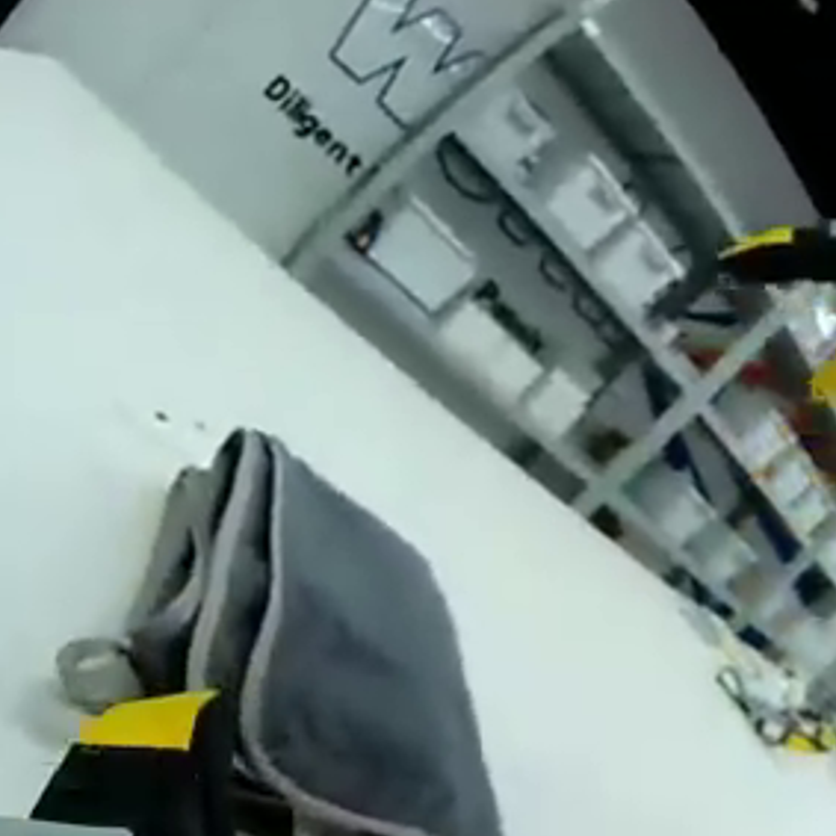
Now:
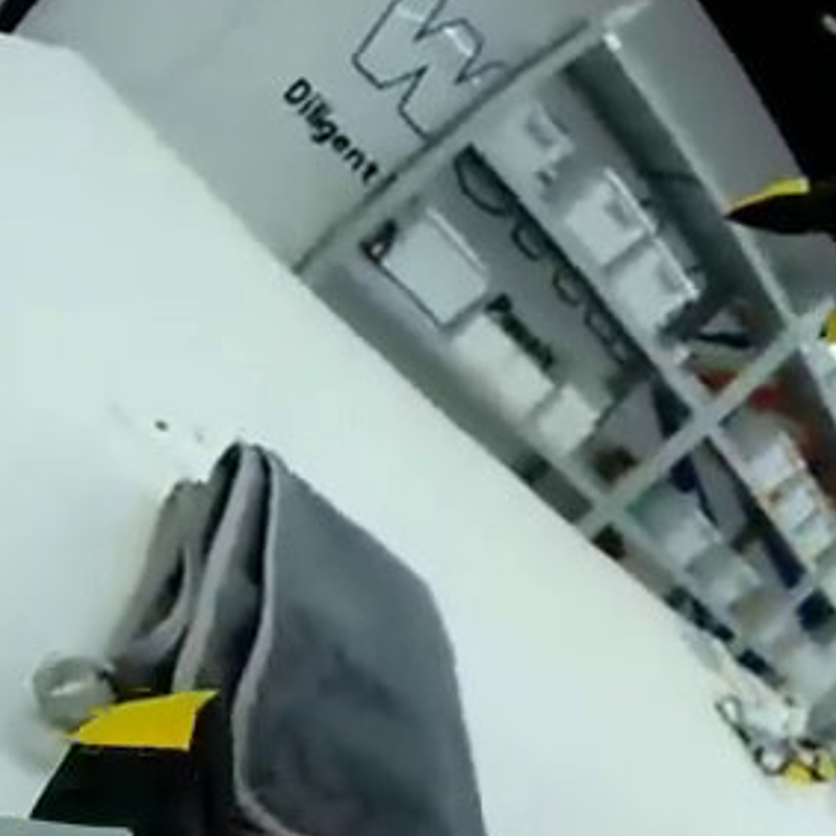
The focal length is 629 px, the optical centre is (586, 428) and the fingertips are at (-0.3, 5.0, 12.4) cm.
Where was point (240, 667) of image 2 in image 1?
[251, 639]
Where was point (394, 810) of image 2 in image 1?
[401, 775]
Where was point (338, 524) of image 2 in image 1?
[340, 505]
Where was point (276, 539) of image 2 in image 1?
[281, 519]
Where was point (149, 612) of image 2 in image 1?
[162, 591]
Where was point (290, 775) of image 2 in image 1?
[302, 738]
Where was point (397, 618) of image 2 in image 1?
[399, 594]
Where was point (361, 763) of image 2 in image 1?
[367, 729]
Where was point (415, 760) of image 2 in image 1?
[419, 726]
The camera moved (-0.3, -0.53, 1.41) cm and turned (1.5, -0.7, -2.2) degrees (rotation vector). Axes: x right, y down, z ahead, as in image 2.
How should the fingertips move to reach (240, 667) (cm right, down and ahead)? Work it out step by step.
In image 1: (251, 639)
Lens distortion: too large to triangulate
Estimated depth ≈ 17.9 cm
Right of the camera ≈ -11.8 cm
Down from the camera ≈ 8.1 cm
Offset = (right, down, depth) - fingertips = (-11.8, 8.1, 17.9) - (-0.3, 5.0, 12.4) = (-11.5, 3.1, 5.5) cm
Would closing now pinch that exact spot? no
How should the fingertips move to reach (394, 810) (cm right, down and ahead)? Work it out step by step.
In image 1: (401, 775)
Lens distortion: too large to triangulate
Estimated depth ≈ 20.0 cm
Right of the camera ≈ -7.3 cm
Down from the camera ≈ 14.6 cm
Offset = (right, down, depth) - fingertips = (-7.3, 14.6, 20.0) - (-0.3, 5.0, 12.4) = (-7.0, 9.6, 7.6) cm
Would closing now pinch that exact spot? no
